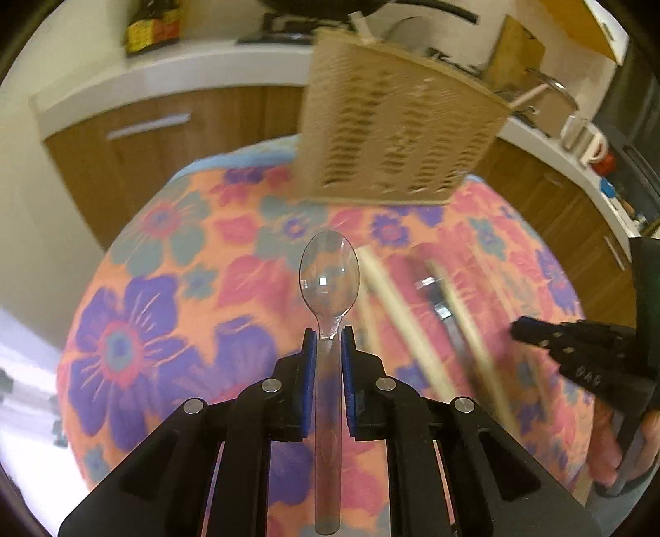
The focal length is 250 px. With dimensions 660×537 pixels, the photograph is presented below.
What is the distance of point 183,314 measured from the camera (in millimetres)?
146

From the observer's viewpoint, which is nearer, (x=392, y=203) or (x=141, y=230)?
(x=141, y=230)

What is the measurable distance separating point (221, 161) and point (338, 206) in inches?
5.24

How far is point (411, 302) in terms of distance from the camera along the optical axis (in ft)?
0.617

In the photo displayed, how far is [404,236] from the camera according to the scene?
226 mm

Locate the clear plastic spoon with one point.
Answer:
[329,285]

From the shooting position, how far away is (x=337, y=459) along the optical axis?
0.102 m

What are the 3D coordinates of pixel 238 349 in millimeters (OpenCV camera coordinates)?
(-56, 46, 144)

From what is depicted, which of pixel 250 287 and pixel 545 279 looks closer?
pixel 250 287

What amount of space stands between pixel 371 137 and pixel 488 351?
199 millimetres

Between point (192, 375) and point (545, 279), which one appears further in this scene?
point (545, 279)

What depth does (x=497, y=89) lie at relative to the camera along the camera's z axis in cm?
14.5

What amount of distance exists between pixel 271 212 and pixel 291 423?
0.175m

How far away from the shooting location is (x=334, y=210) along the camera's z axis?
22.3 centimetres

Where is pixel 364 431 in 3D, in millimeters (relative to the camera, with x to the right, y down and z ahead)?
(11, 48, 67)

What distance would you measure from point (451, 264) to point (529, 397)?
15.6 centimetres

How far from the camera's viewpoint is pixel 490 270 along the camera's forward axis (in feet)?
0.755

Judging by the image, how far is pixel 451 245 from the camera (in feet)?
0.769
